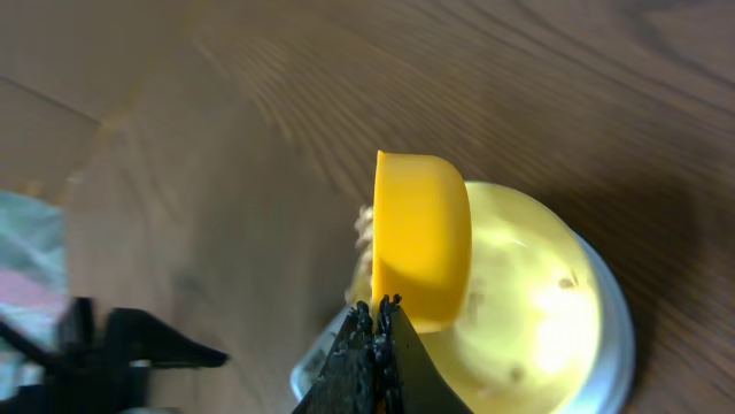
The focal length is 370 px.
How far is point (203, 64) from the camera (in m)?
0.62
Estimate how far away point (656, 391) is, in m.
0.19
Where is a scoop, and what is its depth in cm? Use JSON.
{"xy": [422, 225], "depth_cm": 10.7}
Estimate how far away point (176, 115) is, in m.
0.62
